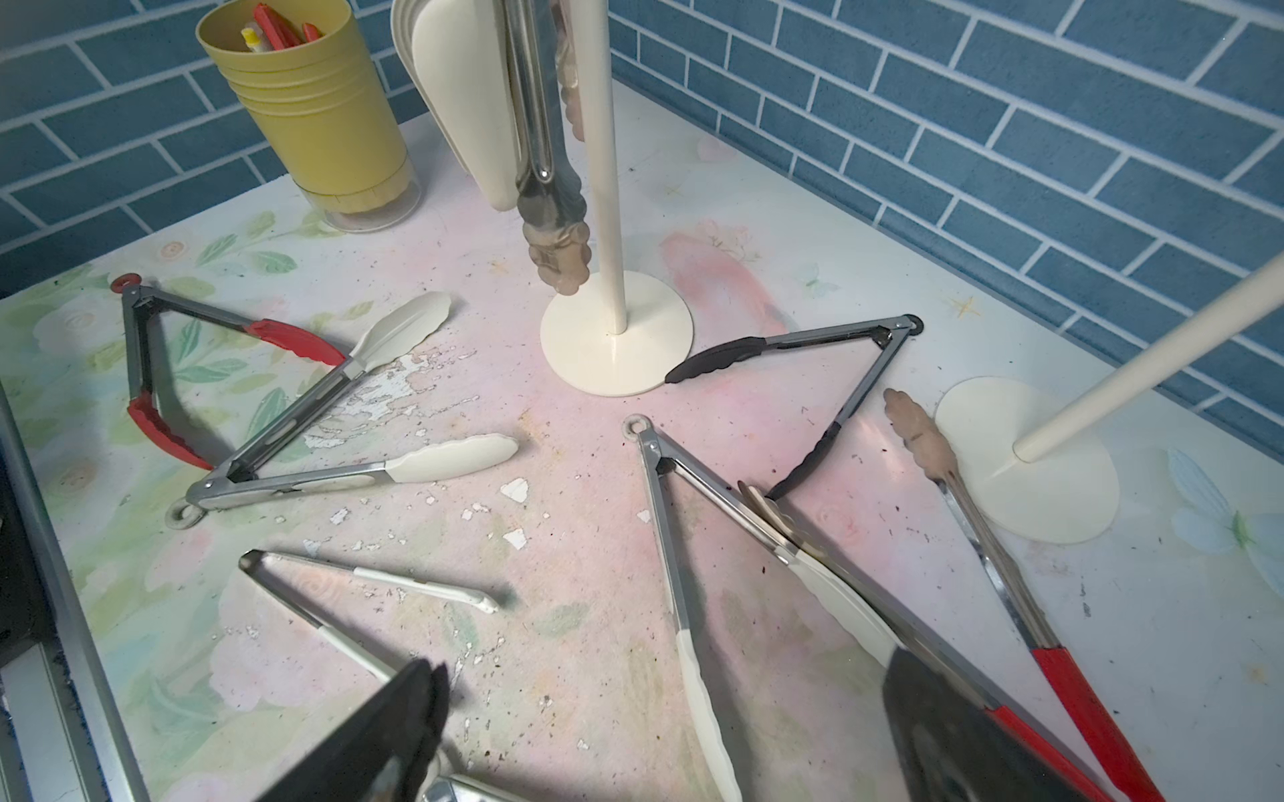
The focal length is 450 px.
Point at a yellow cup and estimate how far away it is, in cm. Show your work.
Position in the image: (309, 90)
Endpoints: (268, 140), (374, 68)
Size in pixels = sqrt((374 - 268)**2 + (140 - 68)**2) = 128 px
True size ~ 11.0 cm
Distance = focal length * true size / size in pixels = 450 * 11.0 / 128 = 38.7 cm
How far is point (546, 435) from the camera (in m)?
0.371
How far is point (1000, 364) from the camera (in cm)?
42.2
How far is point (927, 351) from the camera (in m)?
0.428
